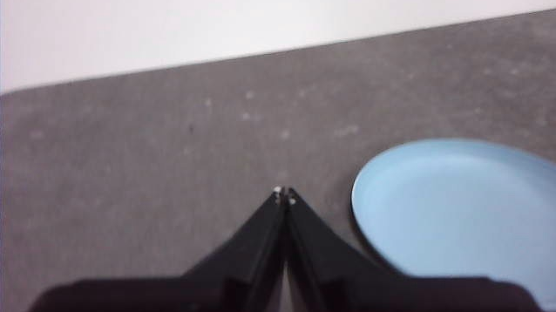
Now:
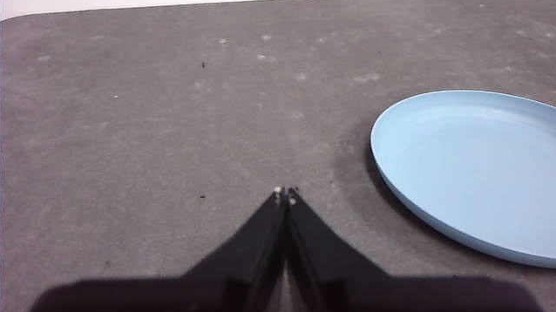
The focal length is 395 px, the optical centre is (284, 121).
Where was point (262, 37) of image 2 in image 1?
[246, 96]
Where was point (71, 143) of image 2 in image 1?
[67, 223]
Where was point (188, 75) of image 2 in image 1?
[177, 141]
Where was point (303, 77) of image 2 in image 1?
[287, 134]
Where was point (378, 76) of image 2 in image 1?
[357, 127]
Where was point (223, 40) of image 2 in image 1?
[209, 101]
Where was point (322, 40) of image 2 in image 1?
[302, 94]
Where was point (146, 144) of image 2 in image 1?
[140, 218]
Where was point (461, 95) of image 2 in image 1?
[433, 144]
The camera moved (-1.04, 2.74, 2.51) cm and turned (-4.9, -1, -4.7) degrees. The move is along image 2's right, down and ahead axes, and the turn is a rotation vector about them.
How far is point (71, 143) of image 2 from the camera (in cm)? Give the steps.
Match in image 1: (67, 223)
Lens distortion: small
Corrected for the turn = (67, 223) rotated by (4.9, 1, 4.7) degrees = (73, 170)
Disparity in y = 170 - 143 = 27 px
Pixels from centre = 170 - 121 = 49 px
Depth = (focal length × move down - pixels from centre × move ahead) / disparity = (395 × 2.74 - 49 × 2.51) / 27 = (1082.3 - 122.99) / 27 = 959.31 / 27 = 35.5 cm
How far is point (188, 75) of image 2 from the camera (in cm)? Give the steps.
Match in image 1: (177, 141)
Lens distortion: small
Corrected for the turn = (177, 141) rotated by (4.9, 1, 4.7) degrees = (184, 99)
Disparity in y = 99 - 75 = 24 px
Pixels from centre = 99 - 121 = -22 px
Depth = (focal length × move down - pixels from centre × move ahead) / disparity = (395 × 2.74 - (-22) × 2.51) / 24 = (1082.3 - (-55.22)) / 24 = 1137.52 / 24 = 47.4 cm
